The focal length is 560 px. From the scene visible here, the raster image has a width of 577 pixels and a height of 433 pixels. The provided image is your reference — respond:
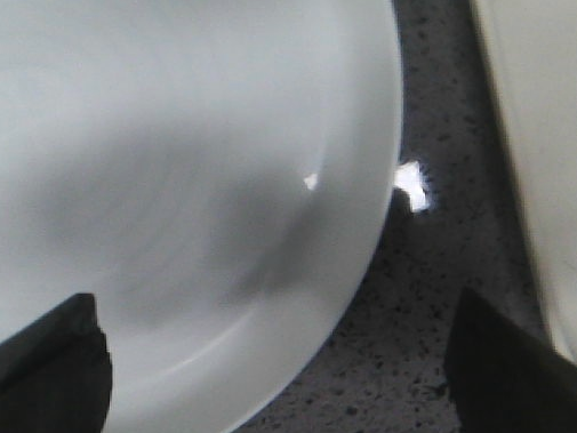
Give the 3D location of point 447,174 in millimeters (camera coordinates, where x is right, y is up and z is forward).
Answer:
(42, 11, 149)

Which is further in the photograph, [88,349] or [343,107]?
[343,107]

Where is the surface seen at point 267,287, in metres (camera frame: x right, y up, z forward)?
(-0.006, -0.019, 0.153)

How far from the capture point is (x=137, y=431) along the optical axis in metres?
0.154

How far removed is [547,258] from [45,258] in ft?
0.429

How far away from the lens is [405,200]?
15.0cm

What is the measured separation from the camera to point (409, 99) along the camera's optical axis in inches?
5.72

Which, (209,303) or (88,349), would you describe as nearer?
(88,349)

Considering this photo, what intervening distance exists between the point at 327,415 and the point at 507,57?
10.7cm

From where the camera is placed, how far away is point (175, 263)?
0.150m

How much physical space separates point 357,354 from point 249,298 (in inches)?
1.34

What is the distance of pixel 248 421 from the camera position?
16.0cm

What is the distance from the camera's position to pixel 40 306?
151 millimetres

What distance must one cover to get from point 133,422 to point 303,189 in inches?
3.11

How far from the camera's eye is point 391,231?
15.1cm

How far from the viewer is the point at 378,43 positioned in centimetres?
14.2

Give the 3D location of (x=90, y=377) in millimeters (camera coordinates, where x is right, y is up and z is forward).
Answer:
(-34, -28, 98)

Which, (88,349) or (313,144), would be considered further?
(313,144)

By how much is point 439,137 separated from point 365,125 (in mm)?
20

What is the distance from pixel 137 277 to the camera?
0.494 feet

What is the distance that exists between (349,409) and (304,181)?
6.6 cm
